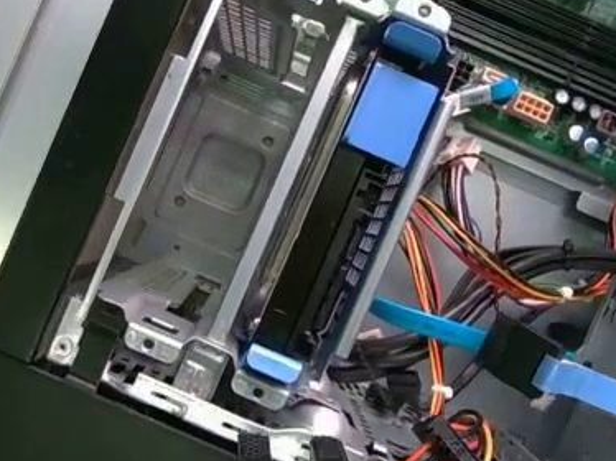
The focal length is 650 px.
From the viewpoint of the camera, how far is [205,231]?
34.8 centimetres

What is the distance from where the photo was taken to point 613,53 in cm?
34.0

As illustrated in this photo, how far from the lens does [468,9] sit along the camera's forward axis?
1.104ft

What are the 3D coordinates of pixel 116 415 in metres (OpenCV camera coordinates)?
(-0.054, 0.052, 0.179)

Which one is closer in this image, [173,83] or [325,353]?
[173,83]

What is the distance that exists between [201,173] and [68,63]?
96mm

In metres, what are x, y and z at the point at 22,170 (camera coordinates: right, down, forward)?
(-0.157, -0.033, 0.345)

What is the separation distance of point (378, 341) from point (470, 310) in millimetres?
46

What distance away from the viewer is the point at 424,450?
18.3 centimetres

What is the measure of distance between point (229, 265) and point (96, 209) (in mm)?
175

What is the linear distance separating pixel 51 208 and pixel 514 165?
25.6 centimetres

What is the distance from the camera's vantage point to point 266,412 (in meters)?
0.200

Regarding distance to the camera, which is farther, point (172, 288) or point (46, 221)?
point (172, 288)

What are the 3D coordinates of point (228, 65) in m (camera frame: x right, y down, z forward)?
(-0.043, -0.088, 0.342)

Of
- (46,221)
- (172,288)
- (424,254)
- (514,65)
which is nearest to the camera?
(46,221)

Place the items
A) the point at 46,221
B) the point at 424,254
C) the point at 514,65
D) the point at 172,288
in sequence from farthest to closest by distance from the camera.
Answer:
the point at 514,65
the point at 424,254
the point at 172,288
the point at 46,221

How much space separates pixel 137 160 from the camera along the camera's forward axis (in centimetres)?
18.2

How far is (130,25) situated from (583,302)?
11.22 inches

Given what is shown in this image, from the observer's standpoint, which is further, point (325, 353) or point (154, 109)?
point (325, 353)

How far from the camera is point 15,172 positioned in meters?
0.345

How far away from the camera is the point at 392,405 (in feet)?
0.985

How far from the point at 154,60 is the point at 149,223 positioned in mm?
180

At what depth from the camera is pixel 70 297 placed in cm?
18.1
